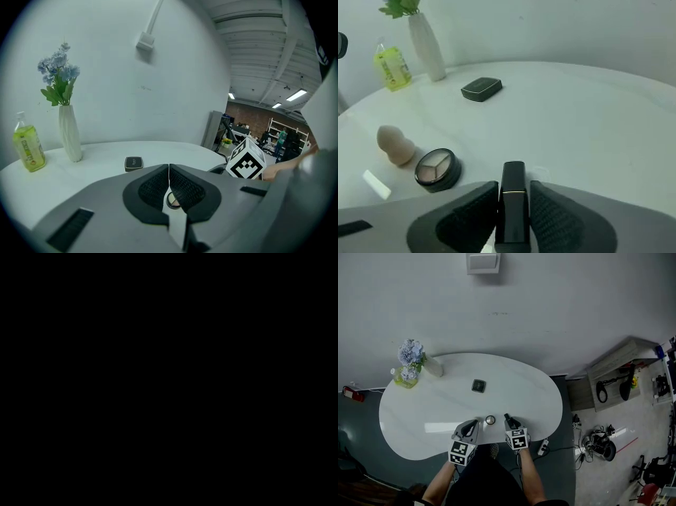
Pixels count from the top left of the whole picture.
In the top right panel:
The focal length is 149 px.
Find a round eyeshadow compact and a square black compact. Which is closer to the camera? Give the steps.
Round eyeshadow compact: at (436, 169), depth ≈ 13.7 cm
Square black compact: at (482, 88), depth ≈ 27.9 cm
Depths: 13.7 < 27.9
Closer: round eyeshadow compact
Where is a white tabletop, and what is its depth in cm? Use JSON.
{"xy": [638, 141], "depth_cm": 14.1}
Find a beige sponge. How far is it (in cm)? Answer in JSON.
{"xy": [397, 145], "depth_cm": 15.7}
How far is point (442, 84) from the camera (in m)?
0.406
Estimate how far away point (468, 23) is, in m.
0.450
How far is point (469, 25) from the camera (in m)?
0.453
